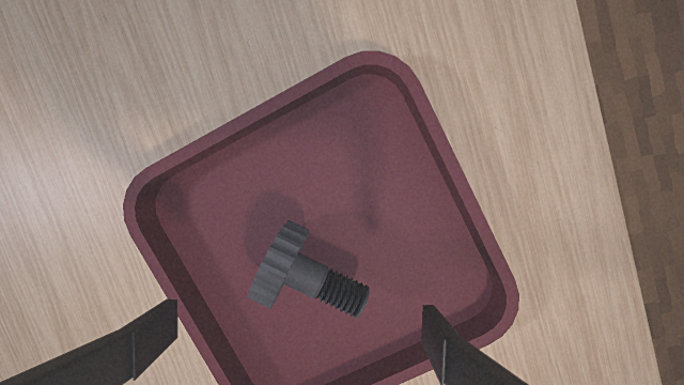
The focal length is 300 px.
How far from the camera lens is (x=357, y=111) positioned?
184 millimetres

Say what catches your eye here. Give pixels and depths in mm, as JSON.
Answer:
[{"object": "bolt", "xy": [304, 275], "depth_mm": 163}, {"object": "tray", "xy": [359, 213], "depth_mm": 191}]

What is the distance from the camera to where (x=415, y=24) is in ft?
0.591

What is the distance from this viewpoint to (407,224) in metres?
0.191

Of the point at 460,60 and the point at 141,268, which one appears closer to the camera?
the point at 460,60

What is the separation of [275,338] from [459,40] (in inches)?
8.79

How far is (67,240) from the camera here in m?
0.205

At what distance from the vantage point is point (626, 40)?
0.998 meters

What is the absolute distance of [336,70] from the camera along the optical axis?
0.538 ft

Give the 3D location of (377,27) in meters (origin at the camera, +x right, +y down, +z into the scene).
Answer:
(0.022, -0.100, 0.181)

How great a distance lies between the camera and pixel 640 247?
1072mm

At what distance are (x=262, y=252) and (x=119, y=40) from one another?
0.161 meters

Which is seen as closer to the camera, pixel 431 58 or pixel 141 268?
pixel 431 58

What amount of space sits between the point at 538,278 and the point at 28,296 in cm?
34.7

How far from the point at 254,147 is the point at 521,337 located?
214 millimetres

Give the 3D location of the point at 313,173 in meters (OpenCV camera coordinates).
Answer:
(-0.018, -0.012, 0.190)

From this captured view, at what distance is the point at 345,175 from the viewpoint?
189 mm
